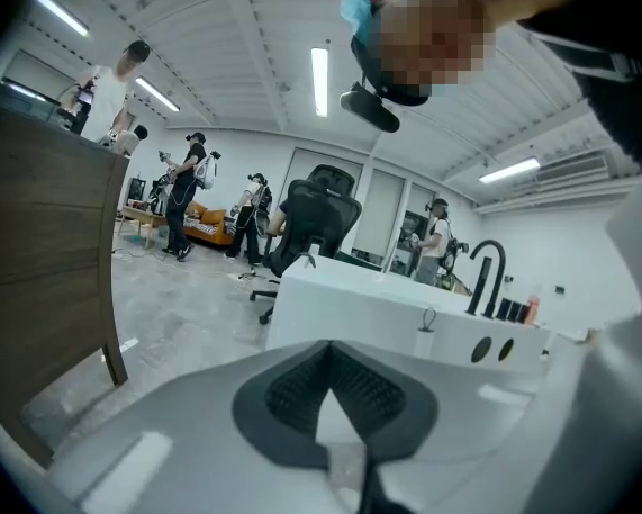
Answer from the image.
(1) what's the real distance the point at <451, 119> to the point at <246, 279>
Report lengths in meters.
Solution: 3.54 m
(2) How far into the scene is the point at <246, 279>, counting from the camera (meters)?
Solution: 1.87 m
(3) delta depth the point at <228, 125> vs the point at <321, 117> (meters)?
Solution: 0.45 m
